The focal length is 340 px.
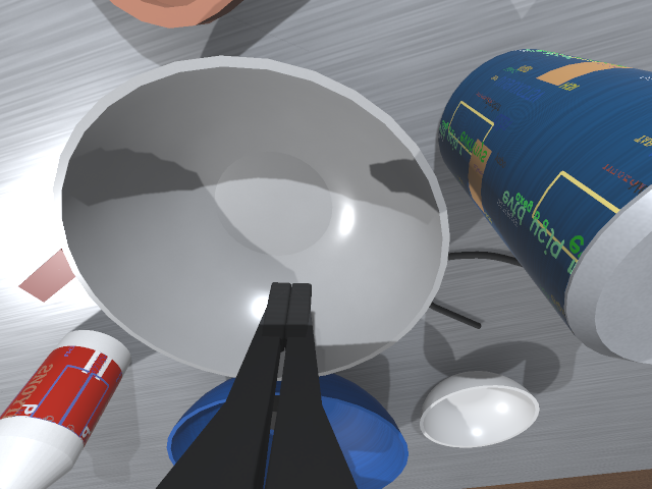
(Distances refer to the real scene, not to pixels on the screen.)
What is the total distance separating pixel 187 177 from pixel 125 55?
6.0 cm

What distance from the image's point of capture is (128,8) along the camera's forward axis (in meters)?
0.131

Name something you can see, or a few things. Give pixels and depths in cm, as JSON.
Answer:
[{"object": "block", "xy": [49, 277], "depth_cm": 21.7}, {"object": "bottle", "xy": [59, 410], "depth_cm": 21.6}, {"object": "bowl", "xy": [249, 211], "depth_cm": 19.8}, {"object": "can", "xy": [564, 183], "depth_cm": 8.4}]

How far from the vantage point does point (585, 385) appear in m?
0.301

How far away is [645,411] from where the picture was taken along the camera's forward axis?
12.77 inches

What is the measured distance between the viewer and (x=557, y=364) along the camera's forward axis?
284 millimetres

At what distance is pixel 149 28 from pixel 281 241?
0.122 meters

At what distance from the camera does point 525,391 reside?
0.257 meters

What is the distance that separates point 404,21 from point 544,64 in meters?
0.061

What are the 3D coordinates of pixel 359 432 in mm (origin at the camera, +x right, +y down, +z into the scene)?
(30, 172, 315)

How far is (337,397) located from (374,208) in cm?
12.5

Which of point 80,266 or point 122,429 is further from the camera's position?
point 122,429

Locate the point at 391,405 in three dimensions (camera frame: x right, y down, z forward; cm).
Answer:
(6.1, 15.0, 32.0)

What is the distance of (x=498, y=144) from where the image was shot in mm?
115

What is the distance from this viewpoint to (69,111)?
0.171m

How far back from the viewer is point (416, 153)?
0.401 ft

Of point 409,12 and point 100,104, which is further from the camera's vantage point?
point 409,12

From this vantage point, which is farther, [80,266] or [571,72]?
[80,266]
